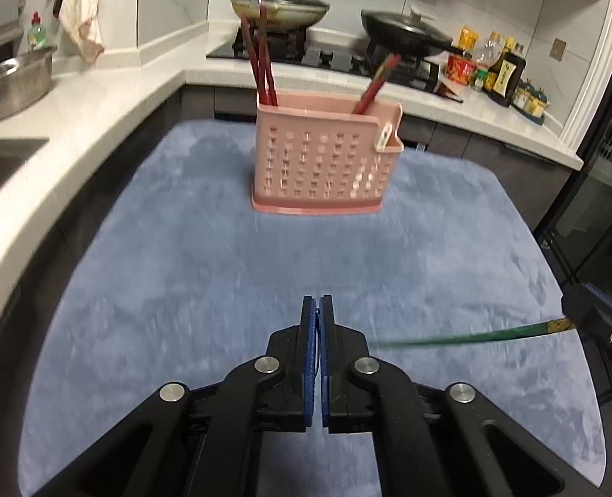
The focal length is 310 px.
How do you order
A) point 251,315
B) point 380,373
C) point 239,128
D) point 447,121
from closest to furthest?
1. point 380,373
2. point 251,315
3. point 239,128
4. point 447,121

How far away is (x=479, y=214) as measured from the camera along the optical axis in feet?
1.562

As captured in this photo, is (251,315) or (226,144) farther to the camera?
(226,144)

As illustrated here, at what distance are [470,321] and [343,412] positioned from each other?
323 mm

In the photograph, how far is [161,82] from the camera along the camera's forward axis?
541 millimetres

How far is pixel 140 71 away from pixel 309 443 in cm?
80.9

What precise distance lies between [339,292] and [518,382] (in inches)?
9.76

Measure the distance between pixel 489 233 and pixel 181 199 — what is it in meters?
0.481

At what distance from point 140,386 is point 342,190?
0.328 meters

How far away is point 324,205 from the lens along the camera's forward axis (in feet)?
1.342

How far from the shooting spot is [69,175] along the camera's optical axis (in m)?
0.314

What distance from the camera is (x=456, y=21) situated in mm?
916

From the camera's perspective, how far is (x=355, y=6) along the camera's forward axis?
0.925 metres

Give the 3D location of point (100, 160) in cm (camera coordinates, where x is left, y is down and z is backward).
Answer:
(32.3, -12.9, -38.8)

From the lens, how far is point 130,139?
0.471 meters

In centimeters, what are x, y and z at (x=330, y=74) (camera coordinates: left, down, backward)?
(-6.2, -45.2, -70.6)

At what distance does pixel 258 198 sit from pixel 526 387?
1.378 ft

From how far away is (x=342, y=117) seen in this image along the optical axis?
1.003ft

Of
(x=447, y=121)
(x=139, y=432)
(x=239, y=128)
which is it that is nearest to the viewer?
(x=139, y=432)

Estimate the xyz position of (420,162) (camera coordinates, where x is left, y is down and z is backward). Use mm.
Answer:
(-227, -168, -559)

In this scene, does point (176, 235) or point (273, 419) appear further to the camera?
point (176, 235)

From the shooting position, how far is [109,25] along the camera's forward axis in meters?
0.509

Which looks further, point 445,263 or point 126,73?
point 126,73
